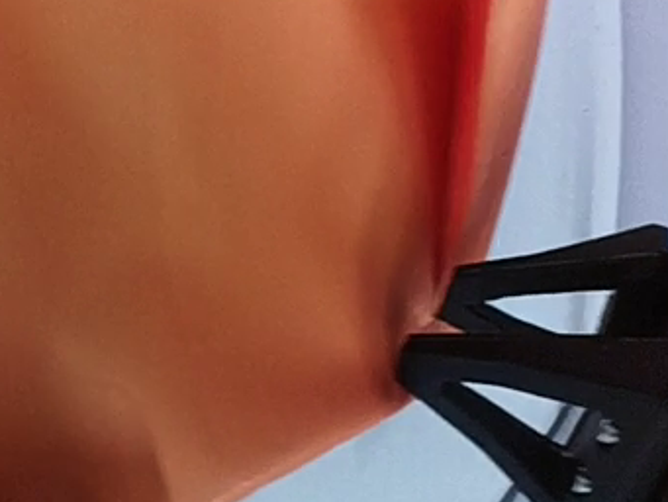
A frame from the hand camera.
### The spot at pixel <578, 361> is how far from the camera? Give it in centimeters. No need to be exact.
16

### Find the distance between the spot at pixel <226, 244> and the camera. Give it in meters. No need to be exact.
0.13

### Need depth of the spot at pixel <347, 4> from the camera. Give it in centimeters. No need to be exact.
16

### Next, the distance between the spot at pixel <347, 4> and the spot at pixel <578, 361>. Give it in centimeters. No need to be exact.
10

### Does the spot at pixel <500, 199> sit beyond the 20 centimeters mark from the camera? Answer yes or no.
Yes

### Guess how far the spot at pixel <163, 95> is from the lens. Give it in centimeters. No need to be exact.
11

